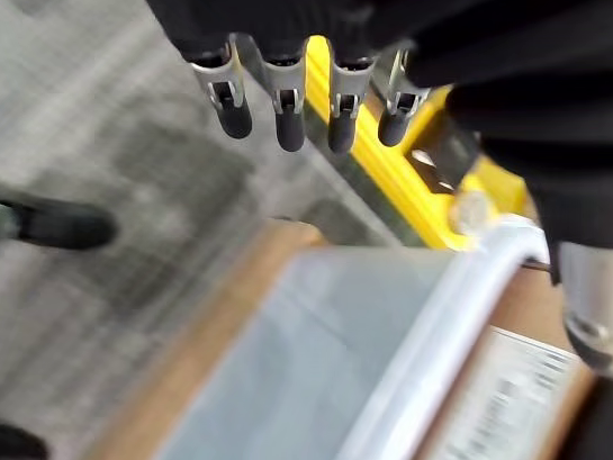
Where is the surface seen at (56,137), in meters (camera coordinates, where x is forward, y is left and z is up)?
(0.536, 0.368, 0.136)

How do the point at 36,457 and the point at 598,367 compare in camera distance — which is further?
the point at 36,457

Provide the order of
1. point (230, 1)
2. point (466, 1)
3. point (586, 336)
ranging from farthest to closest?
1. point (586, 336)
2. point (230, 1)
3. point (466, 1)

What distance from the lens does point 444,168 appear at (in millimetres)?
549

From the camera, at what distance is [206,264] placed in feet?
2.059

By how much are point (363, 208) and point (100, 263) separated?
0.498 meters

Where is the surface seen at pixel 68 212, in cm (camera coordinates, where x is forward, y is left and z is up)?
(54.5, 35.9, 2.7)

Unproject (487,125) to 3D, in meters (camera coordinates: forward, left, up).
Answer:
(0.068, -0.035, 0.020)

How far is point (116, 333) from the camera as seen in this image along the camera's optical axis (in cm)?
57.3

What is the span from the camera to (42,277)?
0.538 meters

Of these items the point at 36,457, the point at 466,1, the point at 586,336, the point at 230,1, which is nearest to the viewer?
the point at 466,1

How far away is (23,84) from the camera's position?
52.6 centimetres

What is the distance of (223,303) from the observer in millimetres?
619

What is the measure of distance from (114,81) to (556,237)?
63.9 centimetres

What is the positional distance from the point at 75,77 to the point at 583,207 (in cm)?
66.4

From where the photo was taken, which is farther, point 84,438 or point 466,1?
point 84,438

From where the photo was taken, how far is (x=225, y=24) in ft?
0.245

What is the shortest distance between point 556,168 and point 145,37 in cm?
67.3

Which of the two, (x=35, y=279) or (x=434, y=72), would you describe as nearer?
(x=434, y=72)

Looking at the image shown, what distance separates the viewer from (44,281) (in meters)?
0.539

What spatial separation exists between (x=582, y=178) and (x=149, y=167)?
24.28 inches

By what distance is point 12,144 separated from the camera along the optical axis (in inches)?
20.33

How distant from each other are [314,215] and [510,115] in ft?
2.106
